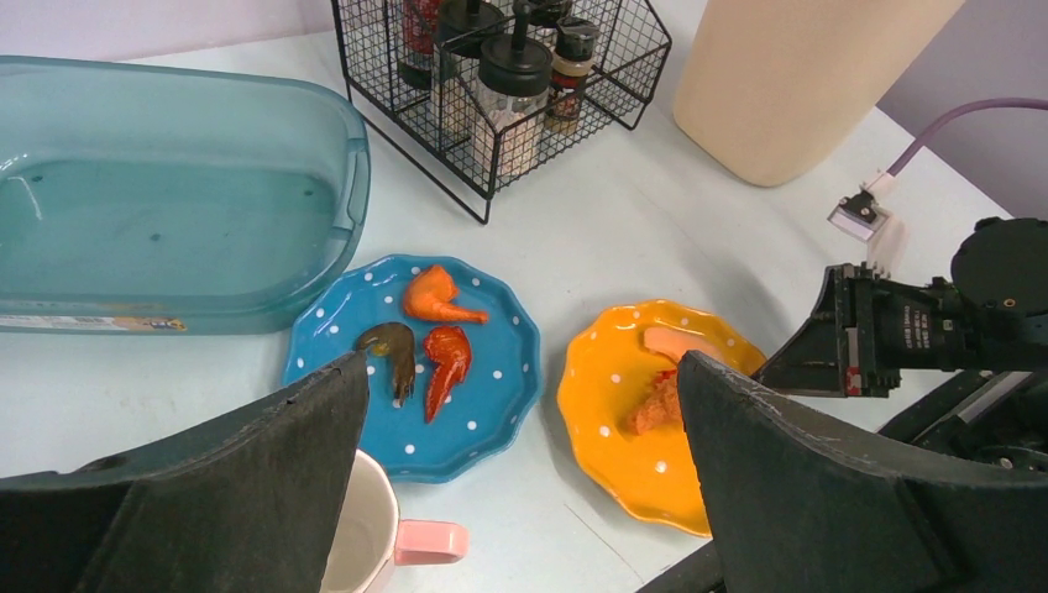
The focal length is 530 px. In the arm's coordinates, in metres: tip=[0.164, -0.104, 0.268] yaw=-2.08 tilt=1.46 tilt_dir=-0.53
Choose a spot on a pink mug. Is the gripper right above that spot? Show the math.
Pink mug: pixel (380, 542)
Going straight down, the gripper lands at: (475, 537)
Error right in the image ≈ -0.052 m
Error up in the image ≈ -0.022 m
Image right, in the arm's axes = (cos(yaw), sin(yaw)) = (cos(-2.08), sin(-2.08)) = (-0.487, -0.873)
Image up, in the arm's axes = (-sin(yaw), cos(yaw)) = (0.873, -0.487)
Move = error right × image right + error up × image up = -0.052 × (-0.487, -0.873) + (-0.022) × (0.873, -0.487) = (0.006, 0.056) m
Goal = tip + move = (0.164, -0.104) + (0.006, 0.056) = (0.170, -0.048) m
Length of the move = √(0.006² + 0.056²) = 0.056 m
Lined up (within 0.02 m)? 0.056 ≥ 0.02, so no
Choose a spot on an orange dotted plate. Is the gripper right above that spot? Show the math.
Orange dotted plate: pixel (642, 466)
Going straight down, the gripper lands at: (475, 537)
Error right in the image ≈ 0.125 m
Error up in the image ≈ 0.051 m
Image right, in the arm's axes = (cos(yaw), sin(yaw)) = (cos(-2.08), sin(-2.08)) = (-0.487, -0.873)
Image up, in the arm's axes = (-sin(yaw), cos(yaw)) = (0.873, -0.487)
Move = error right × image right + error up × image up = 0.125 × (-0.487, -0.873) + 0.051 × (0.873, -0.487) = (-0.016, -0.134) m
Goal = tip + move = (0.164, -0.104) + (-0.016, -0.134) = (0.148, -0.238) m
Length of the move = √((-0.016)² + (-0.134)²) = 0.135 m
Lined up (within 0.02 m)? 0.135 ≥ 0.02, so no
